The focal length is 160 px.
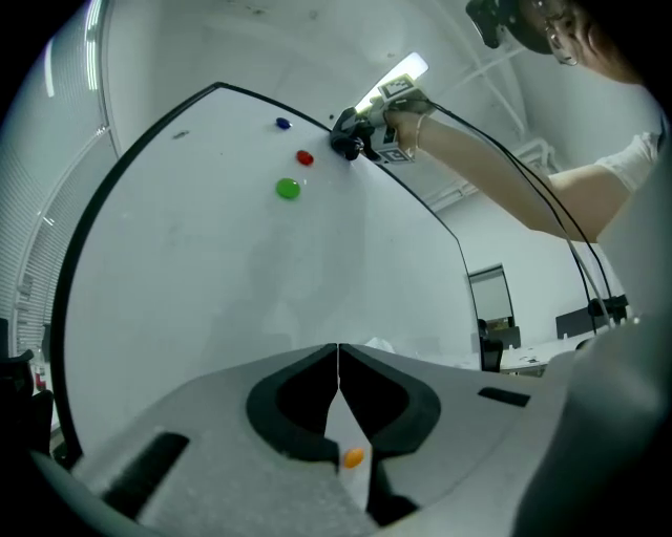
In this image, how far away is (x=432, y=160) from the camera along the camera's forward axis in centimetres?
199.7

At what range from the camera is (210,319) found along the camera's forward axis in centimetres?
9.3

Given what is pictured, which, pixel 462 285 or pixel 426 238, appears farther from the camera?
pixel 462 285

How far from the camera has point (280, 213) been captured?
153mm

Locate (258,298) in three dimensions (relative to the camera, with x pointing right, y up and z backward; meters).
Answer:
(-0.062, -0.023, -0.118)

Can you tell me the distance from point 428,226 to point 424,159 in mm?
2531

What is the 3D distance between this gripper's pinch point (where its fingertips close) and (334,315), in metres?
0.047

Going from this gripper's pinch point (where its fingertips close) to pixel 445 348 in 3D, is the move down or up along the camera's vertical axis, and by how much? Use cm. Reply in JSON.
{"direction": "down", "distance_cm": 12.6}

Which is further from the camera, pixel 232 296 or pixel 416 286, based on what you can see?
pixel 416 286

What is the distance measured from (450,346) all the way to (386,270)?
11.49 inches

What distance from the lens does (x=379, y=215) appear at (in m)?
0.272

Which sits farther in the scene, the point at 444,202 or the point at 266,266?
the point at 444,202

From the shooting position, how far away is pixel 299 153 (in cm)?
19.9

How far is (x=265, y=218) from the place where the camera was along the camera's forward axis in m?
0.141

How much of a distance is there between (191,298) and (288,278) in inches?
3.09

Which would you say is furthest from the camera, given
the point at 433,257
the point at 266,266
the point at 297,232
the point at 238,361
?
the point at 433,257

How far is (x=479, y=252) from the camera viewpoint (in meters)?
1.683

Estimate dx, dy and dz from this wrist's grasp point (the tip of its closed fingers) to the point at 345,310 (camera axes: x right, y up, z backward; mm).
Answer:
(2, 9, -55)

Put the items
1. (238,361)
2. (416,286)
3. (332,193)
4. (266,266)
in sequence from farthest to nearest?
(416,286) → (332,193) → (266,266) → (238,361)

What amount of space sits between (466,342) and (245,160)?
28.32 inches

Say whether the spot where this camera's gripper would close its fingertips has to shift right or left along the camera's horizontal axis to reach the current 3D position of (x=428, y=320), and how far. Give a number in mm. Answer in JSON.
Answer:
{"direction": "right", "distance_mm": 171}

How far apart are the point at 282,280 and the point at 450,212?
2747 mm

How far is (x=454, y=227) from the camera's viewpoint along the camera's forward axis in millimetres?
1985

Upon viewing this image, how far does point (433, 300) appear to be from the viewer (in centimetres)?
31.0

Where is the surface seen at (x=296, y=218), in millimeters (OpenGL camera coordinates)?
(-43, 55, -163)

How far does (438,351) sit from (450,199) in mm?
2392

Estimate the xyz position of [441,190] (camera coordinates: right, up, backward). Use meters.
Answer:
(1.447, 1.097, -1.813)
